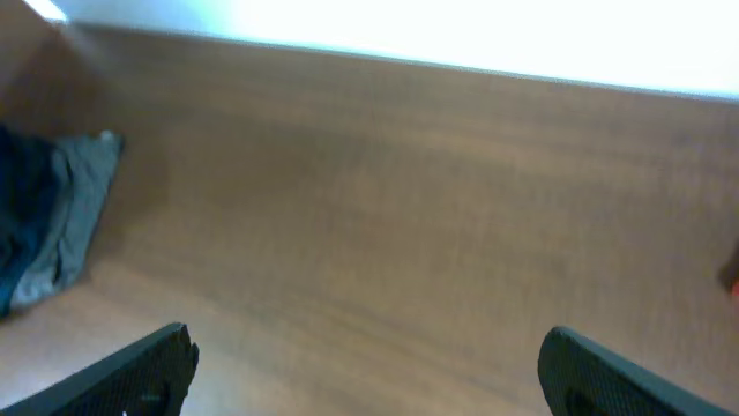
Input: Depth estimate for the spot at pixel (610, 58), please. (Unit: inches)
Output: 17.9 in
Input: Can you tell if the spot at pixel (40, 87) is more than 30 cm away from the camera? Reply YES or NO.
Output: YES
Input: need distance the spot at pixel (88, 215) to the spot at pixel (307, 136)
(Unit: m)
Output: 0.351 m
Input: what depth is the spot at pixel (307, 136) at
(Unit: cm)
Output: 54.8 cm
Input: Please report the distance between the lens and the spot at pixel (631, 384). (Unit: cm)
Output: 6.4 cm
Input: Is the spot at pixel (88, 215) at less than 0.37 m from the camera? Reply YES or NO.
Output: NO
